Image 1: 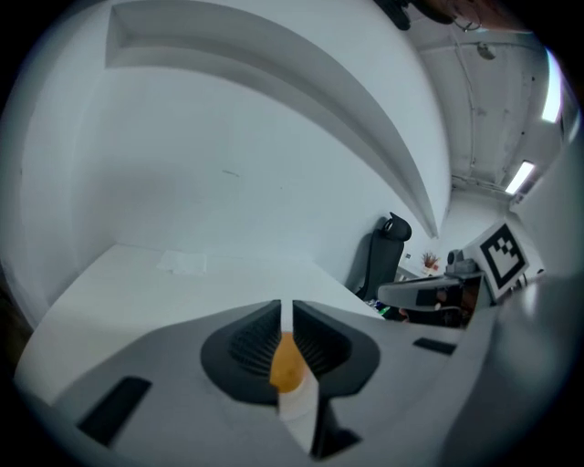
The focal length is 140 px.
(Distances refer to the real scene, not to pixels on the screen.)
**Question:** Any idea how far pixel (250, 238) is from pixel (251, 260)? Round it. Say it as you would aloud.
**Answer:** Eight centimetres

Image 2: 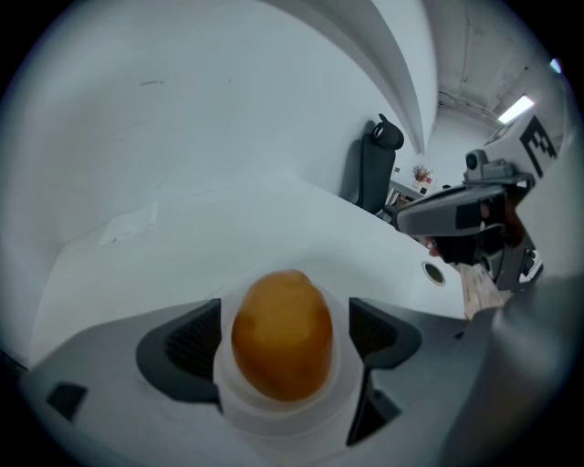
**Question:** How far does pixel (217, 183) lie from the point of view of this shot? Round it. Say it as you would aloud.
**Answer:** Thirty-four centimetres

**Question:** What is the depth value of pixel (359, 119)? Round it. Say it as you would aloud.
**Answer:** Fifty-four centimetres

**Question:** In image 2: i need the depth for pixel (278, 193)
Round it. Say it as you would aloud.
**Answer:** Thirty-seven centimetres

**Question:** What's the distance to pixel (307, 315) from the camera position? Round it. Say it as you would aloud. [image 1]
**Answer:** Eight centimetres

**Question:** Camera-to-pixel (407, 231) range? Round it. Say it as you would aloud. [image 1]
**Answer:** Eighty-five centimetres

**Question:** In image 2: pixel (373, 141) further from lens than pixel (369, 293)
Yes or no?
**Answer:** Yes

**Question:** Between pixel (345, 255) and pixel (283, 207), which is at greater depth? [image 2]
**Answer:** Pixel (283, 207)

